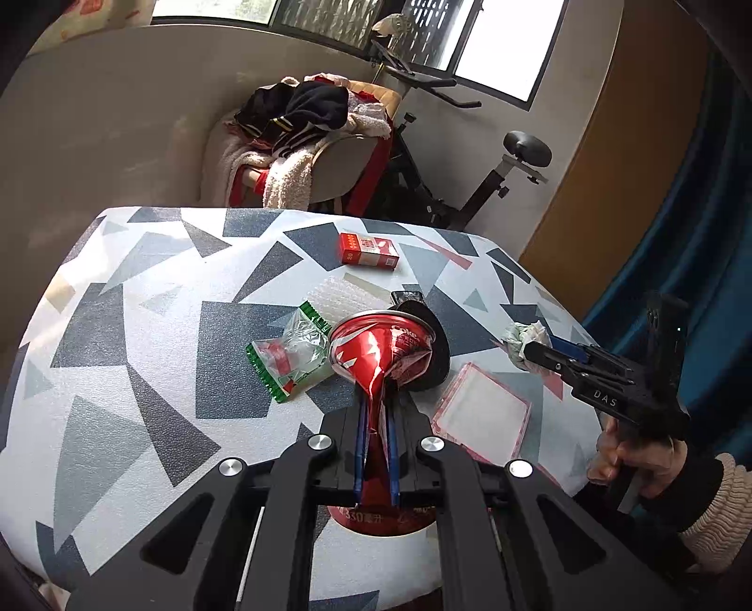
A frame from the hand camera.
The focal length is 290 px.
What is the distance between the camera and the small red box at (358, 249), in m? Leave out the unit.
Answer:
0.426
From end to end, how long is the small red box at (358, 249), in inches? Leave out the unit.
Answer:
3.7
